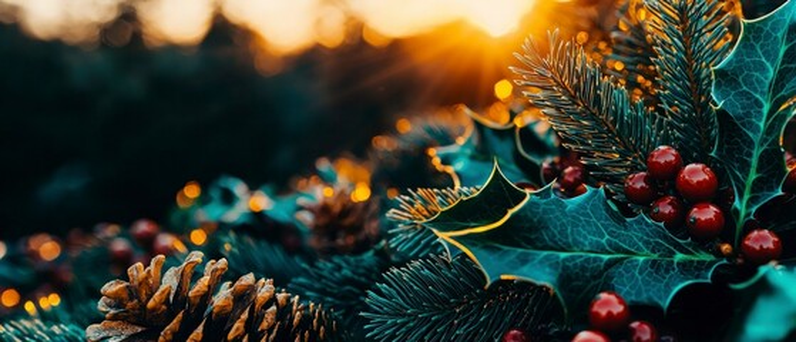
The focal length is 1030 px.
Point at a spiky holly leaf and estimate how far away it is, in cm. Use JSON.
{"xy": [571, 245], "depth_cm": 24.0}
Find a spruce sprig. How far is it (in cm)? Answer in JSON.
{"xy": [590, 110], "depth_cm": 27.0}
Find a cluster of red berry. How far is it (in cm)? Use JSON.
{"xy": [695, 197], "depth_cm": 25.1}
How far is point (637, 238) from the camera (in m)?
0.24
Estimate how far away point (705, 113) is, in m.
0.26
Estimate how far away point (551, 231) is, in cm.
24.0
